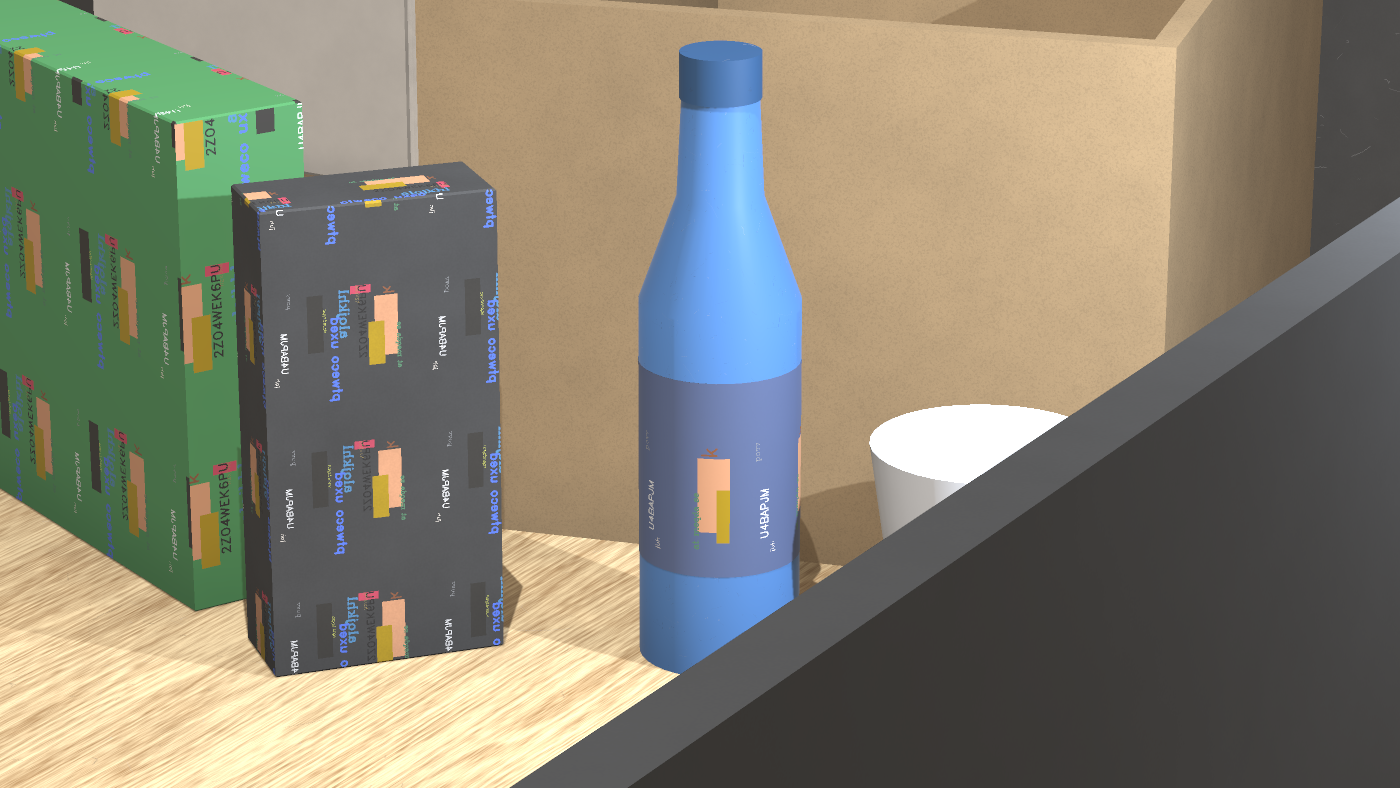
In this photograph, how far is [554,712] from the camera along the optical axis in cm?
148.7

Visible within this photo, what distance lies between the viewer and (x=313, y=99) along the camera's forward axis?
4.290 meters

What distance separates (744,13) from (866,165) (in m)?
0.075

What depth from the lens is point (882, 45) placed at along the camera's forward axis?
1.552 metres

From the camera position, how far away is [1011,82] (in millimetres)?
1542

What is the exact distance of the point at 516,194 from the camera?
5.297ft

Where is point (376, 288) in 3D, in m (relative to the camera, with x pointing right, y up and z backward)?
(-0.117, 0.038, -1.483)

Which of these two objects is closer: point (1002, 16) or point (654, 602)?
point (654, 602)

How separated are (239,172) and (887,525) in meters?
0.277

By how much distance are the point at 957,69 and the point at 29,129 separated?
0.368 m

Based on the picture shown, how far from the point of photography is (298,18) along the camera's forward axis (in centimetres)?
427.0

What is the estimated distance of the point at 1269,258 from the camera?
1814 mm

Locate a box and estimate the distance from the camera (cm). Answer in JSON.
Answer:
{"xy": [369, 415], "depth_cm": 149.8}

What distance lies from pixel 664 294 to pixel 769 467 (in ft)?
0.246

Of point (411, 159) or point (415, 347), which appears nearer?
point (415, 347)

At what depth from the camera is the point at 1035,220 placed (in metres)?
1.557

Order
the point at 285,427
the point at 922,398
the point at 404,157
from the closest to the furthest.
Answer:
the point at 285,427 < the point at 922,398 < the point at 404,157

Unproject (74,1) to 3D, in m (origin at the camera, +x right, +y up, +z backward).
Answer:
(-0.494, 0.310, -3.241)
